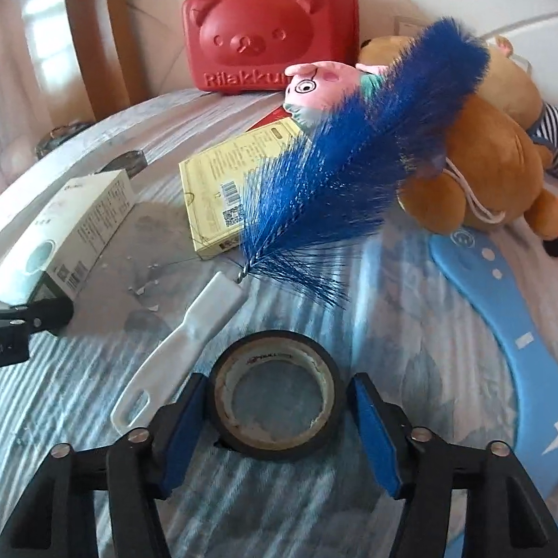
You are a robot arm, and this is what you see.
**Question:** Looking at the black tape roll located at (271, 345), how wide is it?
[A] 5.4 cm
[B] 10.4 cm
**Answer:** A

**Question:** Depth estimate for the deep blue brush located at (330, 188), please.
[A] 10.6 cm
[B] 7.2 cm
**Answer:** A

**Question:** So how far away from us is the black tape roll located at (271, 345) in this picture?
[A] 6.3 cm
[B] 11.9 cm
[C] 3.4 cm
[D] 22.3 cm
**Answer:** B

